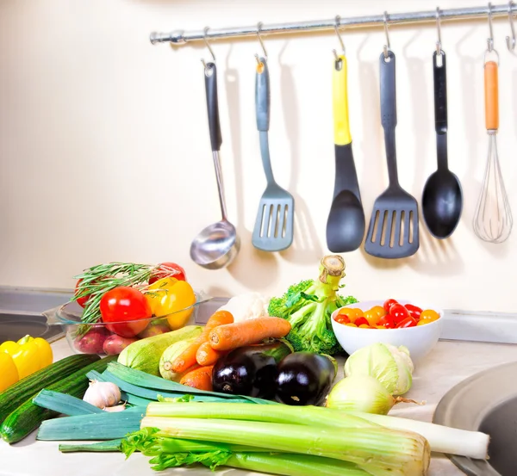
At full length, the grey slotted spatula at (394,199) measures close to 1.0ft.
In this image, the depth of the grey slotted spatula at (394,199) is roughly 4.7ft.
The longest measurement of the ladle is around 1.1ft.
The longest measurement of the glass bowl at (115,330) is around 0.8ft.
